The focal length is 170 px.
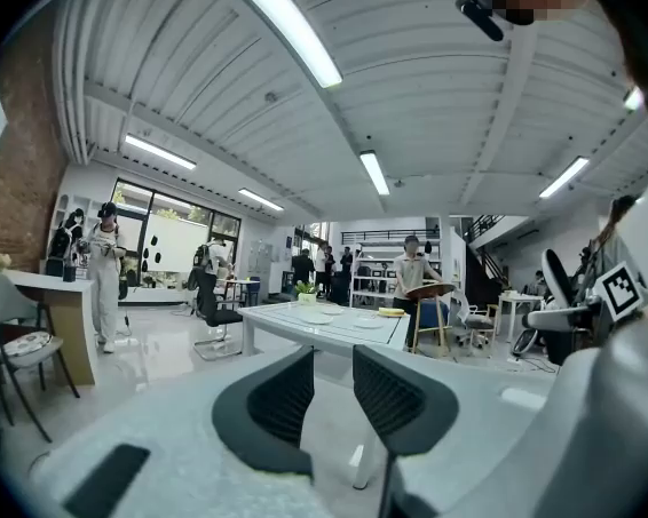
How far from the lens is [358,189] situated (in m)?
3.490

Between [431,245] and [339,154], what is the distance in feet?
8.238

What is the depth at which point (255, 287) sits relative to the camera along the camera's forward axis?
13.825 feet

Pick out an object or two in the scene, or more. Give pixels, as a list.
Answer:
- stool (428, 289)

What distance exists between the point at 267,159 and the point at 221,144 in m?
0.793

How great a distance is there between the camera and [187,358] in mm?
1481

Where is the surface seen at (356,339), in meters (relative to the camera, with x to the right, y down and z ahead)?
(0.109, 0.273, 0.548)

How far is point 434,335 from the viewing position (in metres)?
2.656

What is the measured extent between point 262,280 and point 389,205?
13.686 ft

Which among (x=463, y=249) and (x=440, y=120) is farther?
(x=463, y=249)

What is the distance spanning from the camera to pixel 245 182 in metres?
3.491

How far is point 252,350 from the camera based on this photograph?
82.4 cm

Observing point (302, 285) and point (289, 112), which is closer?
point (302, 285)

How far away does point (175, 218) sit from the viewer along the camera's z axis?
11.265 ft

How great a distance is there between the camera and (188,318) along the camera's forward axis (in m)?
2.732

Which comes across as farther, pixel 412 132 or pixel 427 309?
pixel 427 309

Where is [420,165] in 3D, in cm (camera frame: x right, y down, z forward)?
(160.6, -158.8, 244.9)

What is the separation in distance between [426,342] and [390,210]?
10.743 feet
